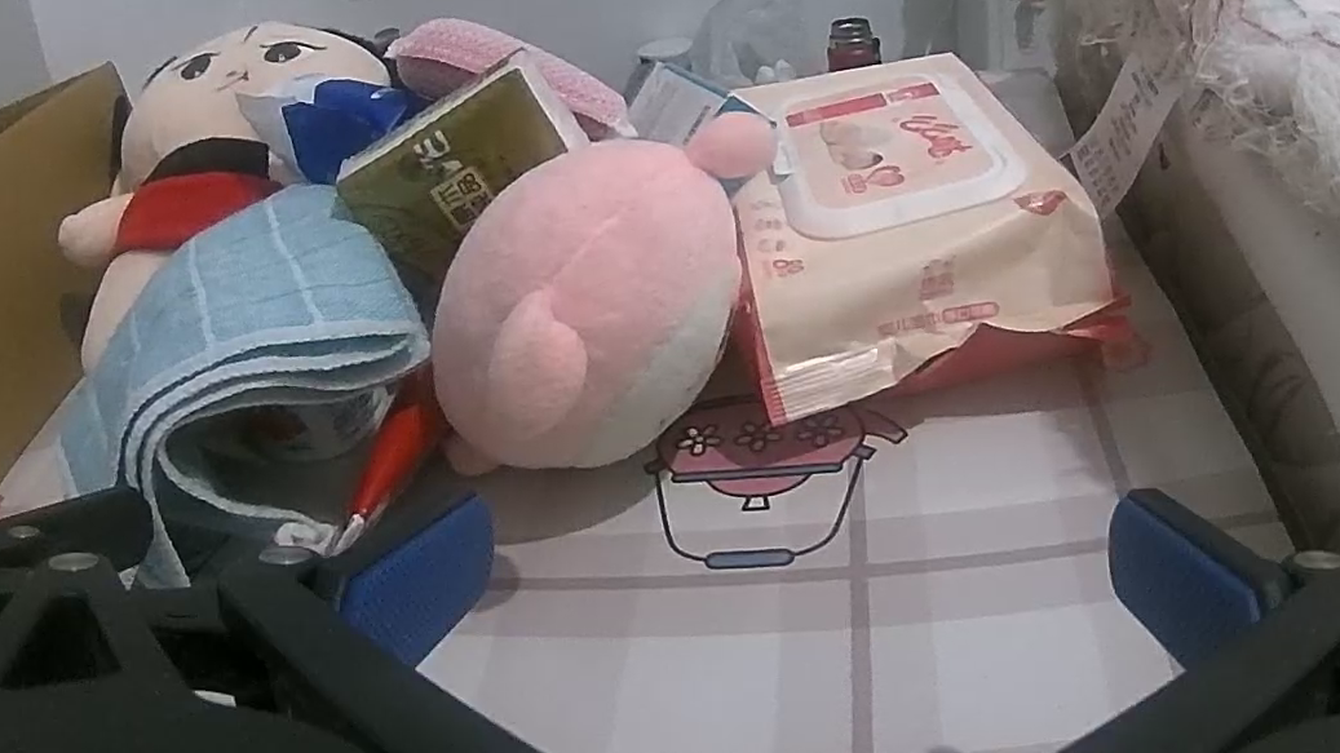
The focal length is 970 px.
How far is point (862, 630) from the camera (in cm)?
24.1
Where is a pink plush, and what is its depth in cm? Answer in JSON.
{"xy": [587, 301], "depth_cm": 25.6}
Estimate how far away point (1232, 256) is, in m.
0.292
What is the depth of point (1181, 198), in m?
0.331
